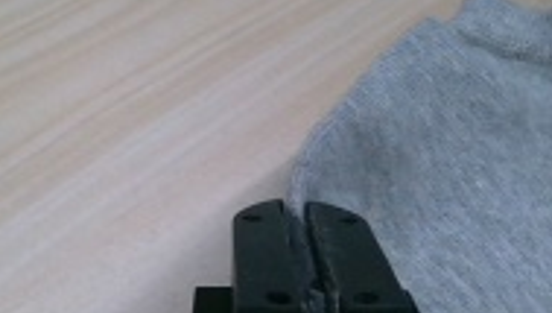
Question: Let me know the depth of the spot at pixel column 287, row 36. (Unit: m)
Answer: around 0.237 metres

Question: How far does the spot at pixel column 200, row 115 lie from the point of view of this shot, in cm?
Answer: around 20.7 centimetres

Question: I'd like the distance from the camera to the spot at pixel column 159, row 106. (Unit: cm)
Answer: around 20.7 centimetres

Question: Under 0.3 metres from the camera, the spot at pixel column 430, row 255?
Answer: yes

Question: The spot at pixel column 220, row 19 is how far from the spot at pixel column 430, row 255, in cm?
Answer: around 14.4 centimetres

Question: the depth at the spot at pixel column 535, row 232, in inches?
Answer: around 5.2 inches

